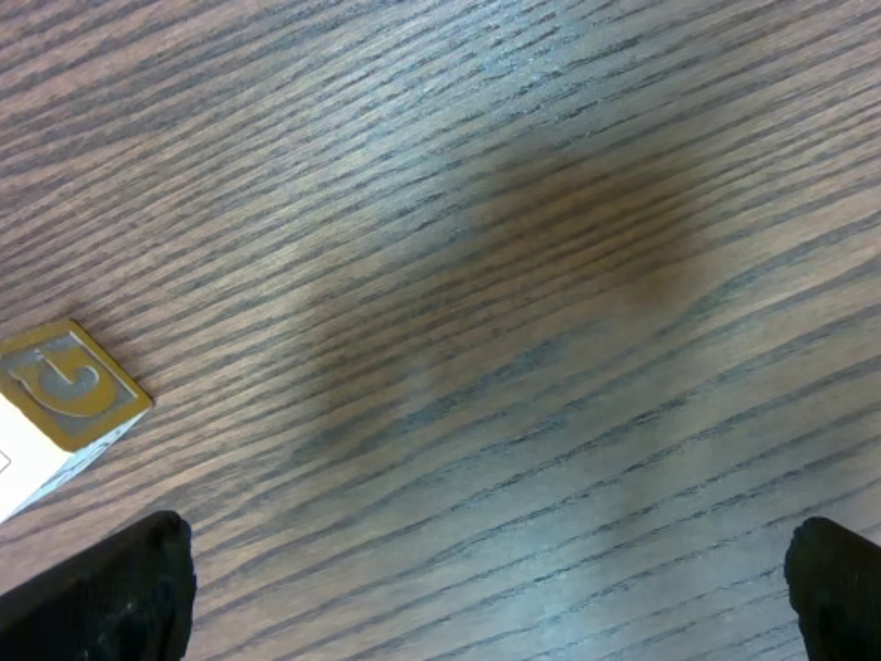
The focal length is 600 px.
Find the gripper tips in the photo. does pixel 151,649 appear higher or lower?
Pixel 151,649 is lower in the photo.
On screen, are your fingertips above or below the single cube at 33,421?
In the picture, the fingertips are below the single cube at 33,421.
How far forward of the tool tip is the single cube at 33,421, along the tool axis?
About 31 mm, forward only.
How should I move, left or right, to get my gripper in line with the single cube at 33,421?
Left, that's it.
